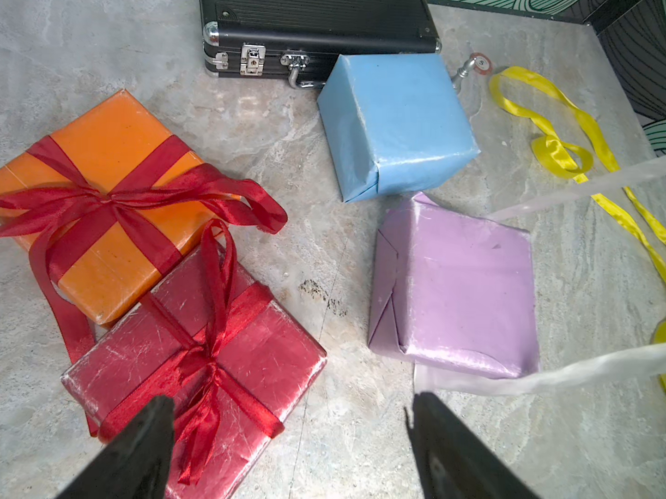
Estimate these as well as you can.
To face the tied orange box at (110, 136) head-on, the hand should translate 147 millimeters left and 36 millimeters up.
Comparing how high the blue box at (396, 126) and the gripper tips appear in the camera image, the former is higher.
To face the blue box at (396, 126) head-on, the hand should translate 107 millimeters right and 31 millimeters up.
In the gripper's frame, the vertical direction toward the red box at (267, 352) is down.
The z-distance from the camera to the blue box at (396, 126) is 317 millimeters.
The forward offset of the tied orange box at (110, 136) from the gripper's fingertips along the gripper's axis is 193 millimeters.
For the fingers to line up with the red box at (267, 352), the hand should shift 18 millimeters left.
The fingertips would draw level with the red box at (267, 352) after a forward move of 104 millimeters.
